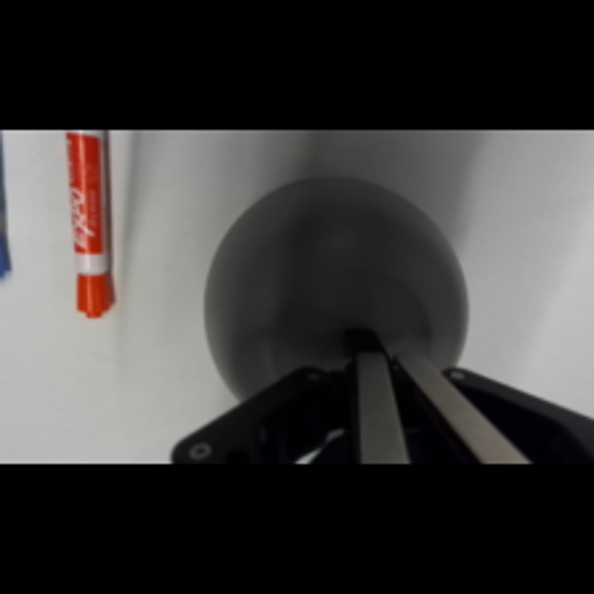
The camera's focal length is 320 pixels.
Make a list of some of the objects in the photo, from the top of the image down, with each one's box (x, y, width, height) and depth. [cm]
- red marker: [66, 130, 48, 188]; 18.0 cm
- gray bowl: [207, 180, 262, 218]; 14.6 cm

